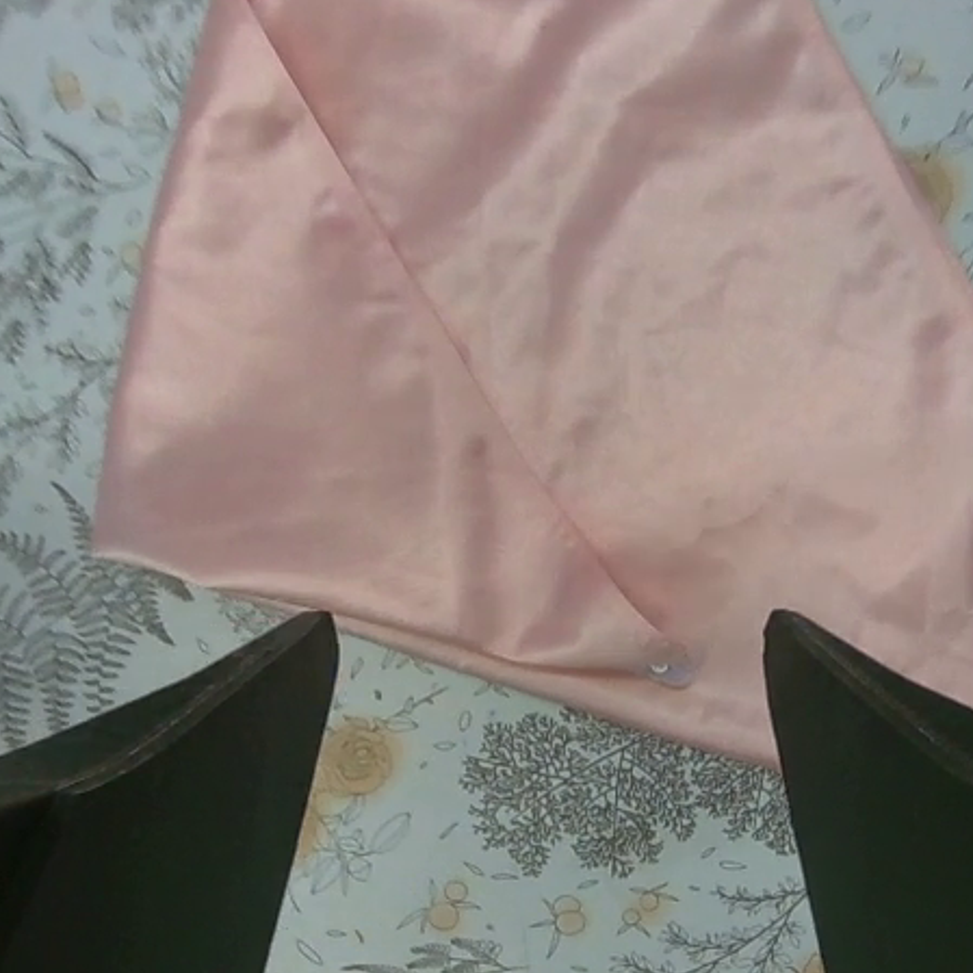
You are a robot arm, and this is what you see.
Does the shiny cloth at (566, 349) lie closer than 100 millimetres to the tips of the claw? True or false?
false
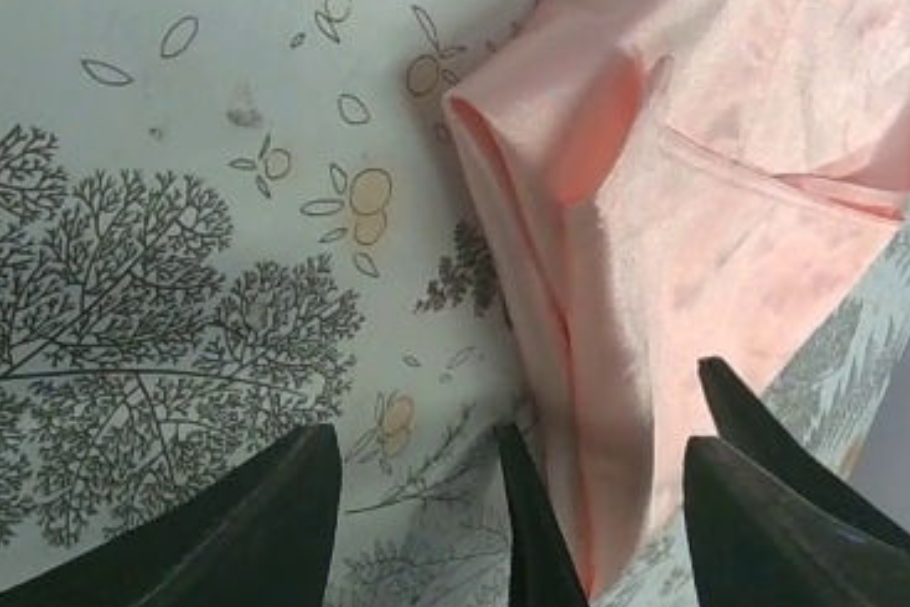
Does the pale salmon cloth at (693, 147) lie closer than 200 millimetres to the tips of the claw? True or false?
true
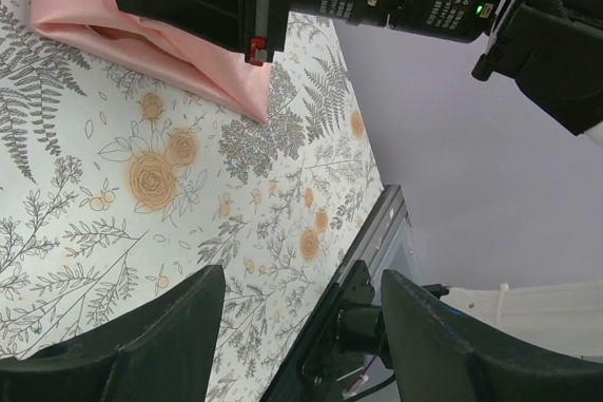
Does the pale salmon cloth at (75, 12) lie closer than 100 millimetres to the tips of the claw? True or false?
false
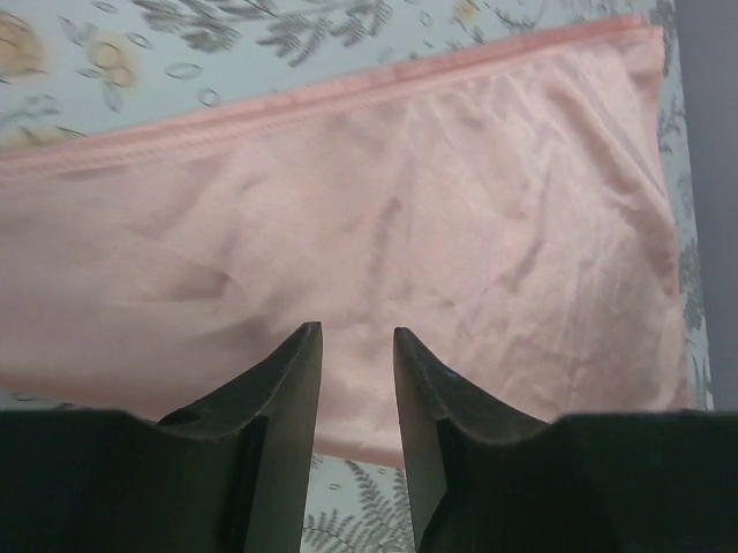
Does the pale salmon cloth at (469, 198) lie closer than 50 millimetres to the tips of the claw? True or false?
false
